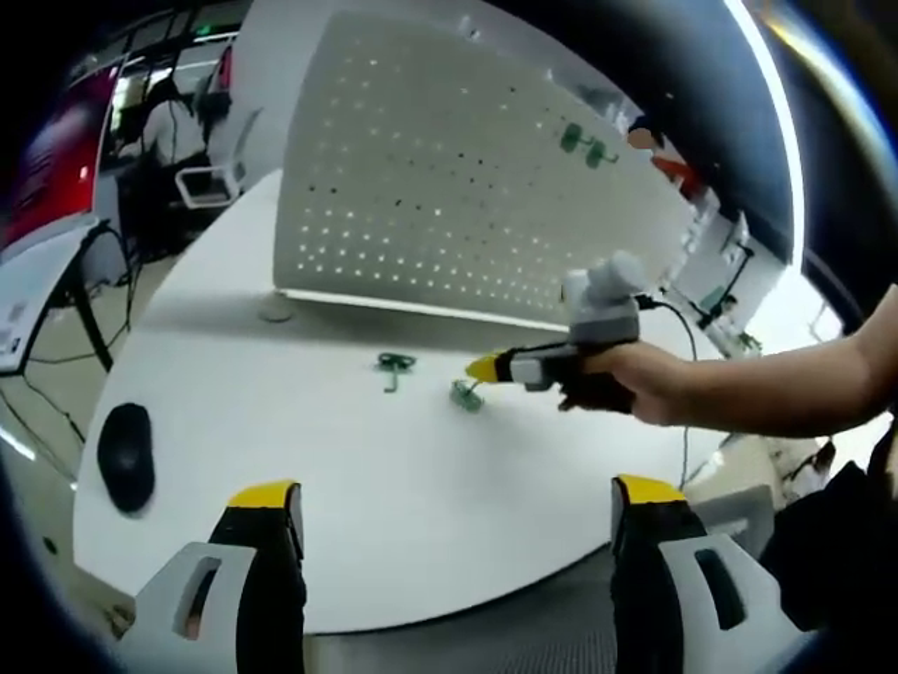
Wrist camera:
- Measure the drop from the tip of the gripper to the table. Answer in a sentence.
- To bring its tips level with the table, the hand must descend 13.8cm.
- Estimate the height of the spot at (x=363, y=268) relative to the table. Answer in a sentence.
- Relative to the table, the height of the spot at (x=363, y=268) is 5.9cm.
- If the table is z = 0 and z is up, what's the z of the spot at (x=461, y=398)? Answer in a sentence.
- The spot at (x=461, y=398) is 0.0cm above the table.
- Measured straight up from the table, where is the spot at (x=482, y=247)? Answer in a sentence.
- The spot at (x=482, y=247) is 12.2cm above the table.
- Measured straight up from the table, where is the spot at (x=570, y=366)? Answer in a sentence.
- The spot at (x=570, y=366) is 12.2cm above the table.
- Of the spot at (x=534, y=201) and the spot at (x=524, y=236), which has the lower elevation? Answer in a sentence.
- The one that's lower is the spot at (x=524, y=236).
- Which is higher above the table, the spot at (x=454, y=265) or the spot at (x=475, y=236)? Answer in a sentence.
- The one that's higher is the spot at (x=475, y=236).
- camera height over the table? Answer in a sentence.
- The lens's height over the table is 24.9cm.
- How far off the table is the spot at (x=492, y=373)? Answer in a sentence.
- Measured up from the table, the spot at (x=492, y=373) is at 6.4cm.
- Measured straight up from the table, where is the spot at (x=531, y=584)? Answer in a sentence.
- Relative to the table, the height of the spot at (x=531, y=584) is 0.0cm.
